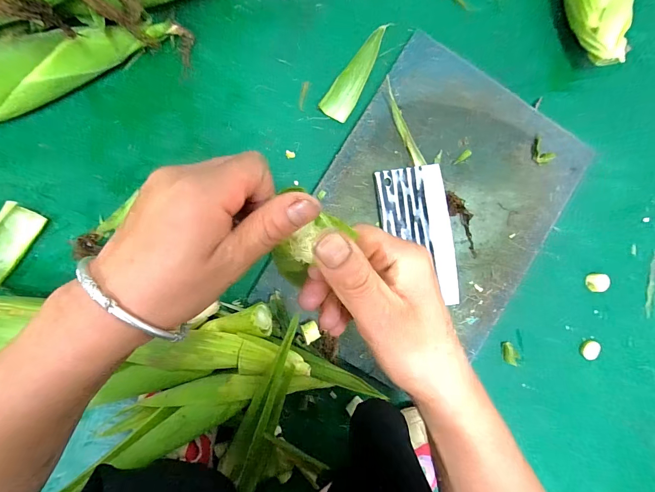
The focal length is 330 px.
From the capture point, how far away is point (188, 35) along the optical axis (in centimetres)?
42.7

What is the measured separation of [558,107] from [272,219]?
54.7 centimetres

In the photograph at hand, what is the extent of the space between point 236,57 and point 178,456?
1.653 ft

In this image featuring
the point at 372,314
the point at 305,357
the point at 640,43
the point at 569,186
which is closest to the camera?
the point at 372,314

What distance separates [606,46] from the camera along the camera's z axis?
0.441 meters

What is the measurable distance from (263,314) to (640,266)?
1.861 feet

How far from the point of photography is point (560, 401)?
499 mm

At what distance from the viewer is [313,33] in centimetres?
45.8

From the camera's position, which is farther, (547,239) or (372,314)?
(547,239)

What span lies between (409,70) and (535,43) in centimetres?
20.3

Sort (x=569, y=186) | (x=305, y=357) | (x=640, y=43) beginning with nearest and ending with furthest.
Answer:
(x=305, y=357) < (x=569, y=186) < (x=640, y=43)

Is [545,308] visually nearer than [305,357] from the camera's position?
No

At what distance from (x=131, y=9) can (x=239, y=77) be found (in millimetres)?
134

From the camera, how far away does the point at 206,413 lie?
14.34 inches

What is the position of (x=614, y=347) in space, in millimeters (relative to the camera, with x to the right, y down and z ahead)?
(431, 153, 498)

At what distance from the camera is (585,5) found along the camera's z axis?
17.35 inches

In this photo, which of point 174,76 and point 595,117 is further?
point 595,117

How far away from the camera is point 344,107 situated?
1.489ft

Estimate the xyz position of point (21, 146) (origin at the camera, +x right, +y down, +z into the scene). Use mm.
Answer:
(-387, -126, 420)

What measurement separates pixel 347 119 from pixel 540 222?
30.7 cm

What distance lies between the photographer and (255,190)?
6.85 inches

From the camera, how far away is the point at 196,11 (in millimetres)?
444

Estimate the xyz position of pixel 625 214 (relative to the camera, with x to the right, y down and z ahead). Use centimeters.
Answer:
(45.3, -4.7, 50.3)
